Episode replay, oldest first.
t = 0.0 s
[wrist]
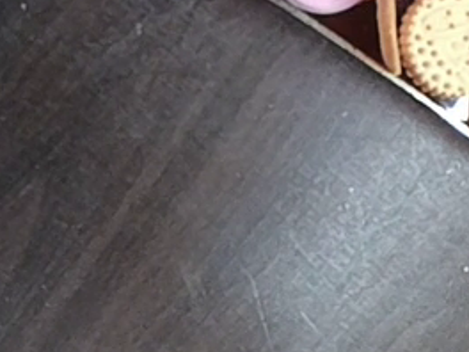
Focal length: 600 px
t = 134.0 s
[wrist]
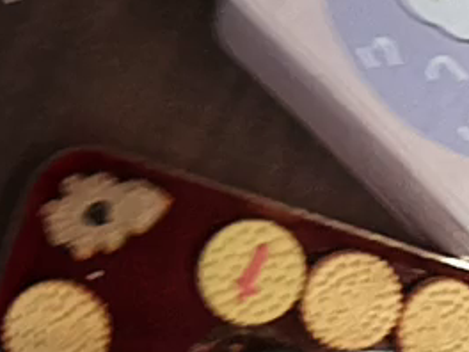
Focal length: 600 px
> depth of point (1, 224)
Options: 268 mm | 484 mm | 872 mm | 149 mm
268 mm
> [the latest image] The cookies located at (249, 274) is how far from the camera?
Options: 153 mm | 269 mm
269 mm
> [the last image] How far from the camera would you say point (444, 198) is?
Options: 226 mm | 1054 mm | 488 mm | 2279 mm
226 mm
